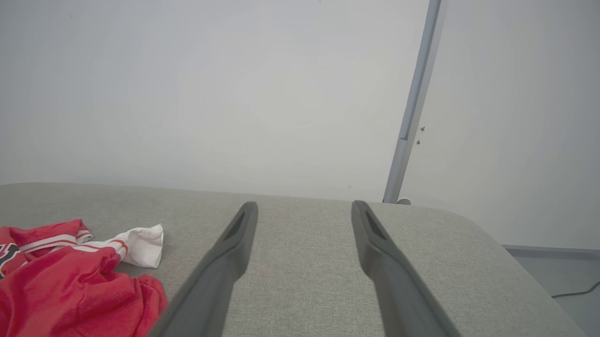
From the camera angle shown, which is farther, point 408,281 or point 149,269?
point 149,269

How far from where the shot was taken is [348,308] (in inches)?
9.99

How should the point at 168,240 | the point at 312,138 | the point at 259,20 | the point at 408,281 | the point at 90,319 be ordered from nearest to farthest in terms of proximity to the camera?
the point at 408,281
the point at 90,319
the point at 168,240
the point at 259,20
the point at 312,138

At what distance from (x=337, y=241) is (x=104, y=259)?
282 mm

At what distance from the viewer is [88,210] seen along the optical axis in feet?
1.302

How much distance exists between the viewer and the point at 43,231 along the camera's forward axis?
280 mm

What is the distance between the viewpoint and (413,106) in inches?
23.33

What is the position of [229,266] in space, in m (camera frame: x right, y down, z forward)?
(-0.024, 0.034, 0.081)

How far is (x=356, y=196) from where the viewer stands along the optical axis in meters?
0.668

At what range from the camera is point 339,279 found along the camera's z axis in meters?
0.288

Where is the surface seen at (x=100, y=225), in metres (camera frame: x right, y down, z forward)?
(-0.316, 0.091, 0.358)

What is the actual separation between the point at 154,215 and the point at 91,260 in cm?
18.6

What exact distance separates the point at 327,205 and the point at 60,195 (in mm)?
538

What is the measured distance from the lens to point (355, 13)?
0.487 m

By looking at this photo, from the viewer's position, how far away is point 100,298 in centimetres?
18.0

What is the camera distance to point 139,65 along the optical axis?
537 millimetres

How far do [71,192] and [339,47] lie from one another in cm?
64.4

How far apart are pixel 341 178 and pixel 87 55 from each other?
70.0 cm

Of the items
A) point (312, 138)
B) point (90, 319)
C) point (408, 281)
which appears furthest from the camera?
point (312, 138)

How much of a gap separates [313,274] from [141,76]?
1.937 ft

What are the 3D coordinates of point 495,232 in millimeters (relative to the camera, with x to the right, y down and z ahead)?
(651, 216, 750)

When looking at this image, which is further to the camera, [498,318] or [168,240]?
[168,240]
